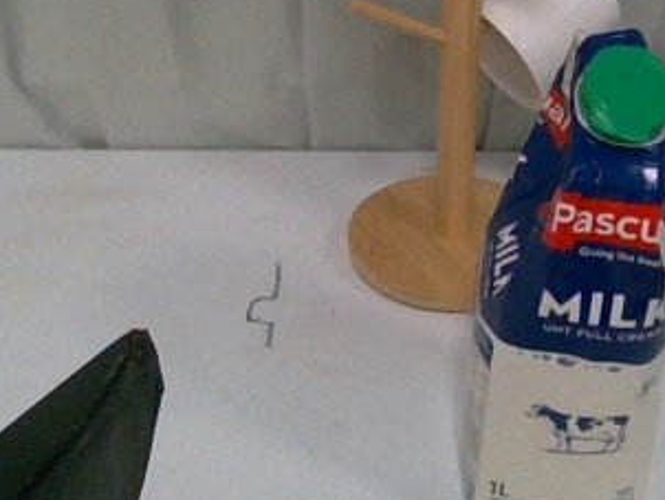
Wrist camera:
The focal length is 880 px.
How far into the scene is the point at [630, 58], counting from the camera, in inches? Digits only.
10.1
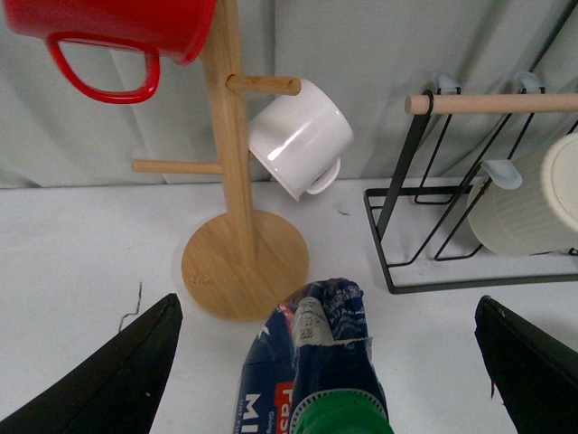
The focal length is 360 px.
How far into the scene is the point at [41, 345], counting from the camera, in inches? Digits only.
12.4
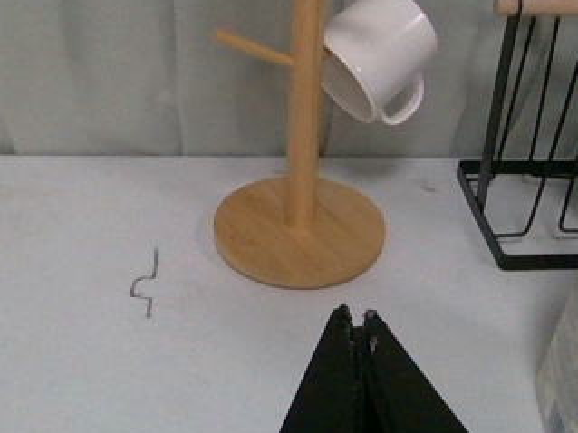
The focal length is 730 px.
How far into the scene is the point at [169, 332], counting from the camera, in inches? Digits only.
18.1
